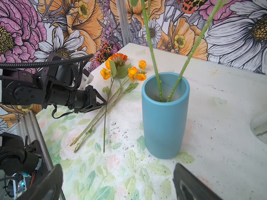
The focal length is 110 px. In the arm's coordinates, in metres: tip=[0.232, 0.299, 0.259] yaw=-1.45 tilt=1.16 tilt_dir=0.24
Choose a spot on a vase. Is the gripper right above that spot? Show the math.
Vase: at (165, 117)
Going straight down, the gripper lands at: (143, 191)
Error right in the image ≈ 0.063 m
Error up in the image ≈ 0.077 m
Image right, in the arm's axes = (cos(yaw), sin(yaw)) = (cos(-1.45), sin(-1.45)) = (0.121, -0.993)
Image up, in the arm's axes = (-sin(yaw), cos(yaw)) = (0.993, 0.121)
Move = error right * image right + error up * image up = 0.063 * (0.121, -0.993) + 0.077 * (0.993, 0.121) = (0.084, -0.053) m
Target = tip + move = (0.232, 0.299) + (0.084, -0.053) = (0.316, 0.246) m
Distance to move = sqrt(0.084^2 + (-0.053)^2) = 0.099 m
Lined up (within 0.02 m)? 0.099 >= 0.02, so no
